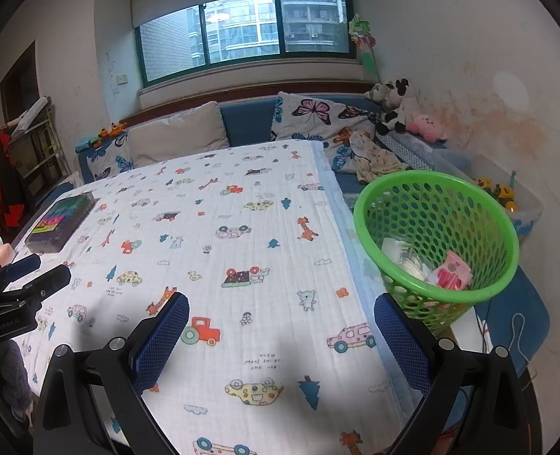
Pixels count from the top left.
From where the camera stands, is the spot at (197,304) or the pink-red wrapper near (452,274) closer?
That's the spot at (197,304).
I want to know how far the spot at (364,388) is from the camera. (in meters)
I'd say 0.153 meters.
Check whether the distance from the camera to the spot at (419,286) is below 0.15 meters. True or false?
false
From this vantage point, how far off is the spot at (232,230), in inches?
It's roughly 13.3 inches from the lens.
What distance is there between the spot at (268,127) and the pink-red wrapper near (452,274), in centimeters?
Just about 121.6 centimeters.
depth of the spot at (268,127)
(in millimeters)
1251 millimeters from the camera.
